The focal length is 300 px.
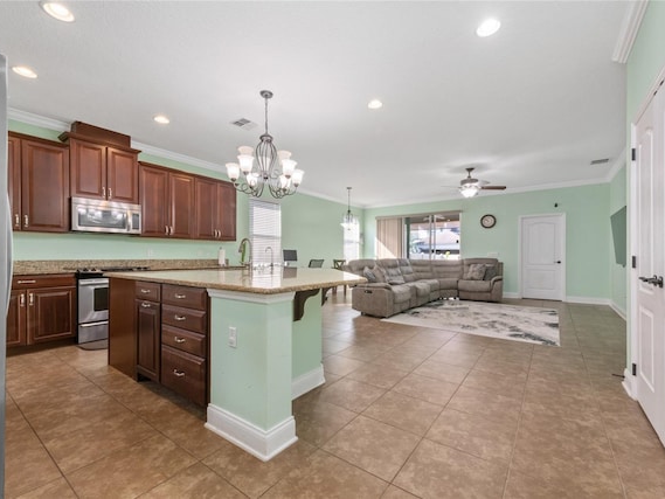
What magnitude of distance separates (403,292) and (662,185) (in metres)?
3.87

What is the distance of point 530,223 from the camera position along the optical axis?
284 inches

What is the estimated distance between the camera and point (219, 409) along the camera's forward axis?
6.19 ft

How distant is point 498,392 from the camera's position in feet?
7.76

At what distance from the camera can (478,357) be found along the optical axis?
3.16 meters

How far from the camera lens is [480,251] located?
7867 mm

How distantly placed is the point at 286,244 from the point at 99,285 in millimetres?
3746

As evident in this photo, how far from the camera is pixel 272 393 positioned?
1.68m

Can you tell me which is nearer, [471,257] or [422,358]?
[422,358]

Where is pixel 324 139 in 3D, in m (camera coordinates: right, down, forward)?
(-0.11, -1.55, 4.25)

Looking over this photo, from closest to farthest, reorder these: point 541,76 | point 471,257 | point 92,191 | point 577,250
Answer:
point 541,76 → point 92,191 → point 577,250 → point 471,257

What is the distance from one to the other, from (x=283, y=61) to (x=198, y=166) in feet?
11.3

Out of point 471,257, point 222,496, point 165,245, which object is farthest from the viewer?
point 471,257

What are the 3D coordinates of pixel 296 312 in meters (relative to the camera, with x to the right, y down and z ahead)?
(-0.26, 0.46, 2.19)

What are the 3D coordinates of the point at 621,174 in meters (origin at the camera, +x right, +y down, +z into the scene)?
(5.10, -1.32, 5.21)

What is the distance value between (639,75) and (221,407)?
3681mm

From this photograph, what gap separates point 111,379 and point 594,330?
5.86 metres

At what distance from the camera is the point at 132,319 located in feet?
8.58

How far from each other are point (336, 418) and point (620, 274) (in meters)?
6.24

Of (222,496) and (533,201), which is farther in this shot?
(533,201)

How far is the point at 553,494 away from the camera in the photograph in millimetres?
1355

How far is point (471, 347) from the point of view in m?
3.46

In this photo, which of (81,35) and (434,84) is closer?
(81,35)
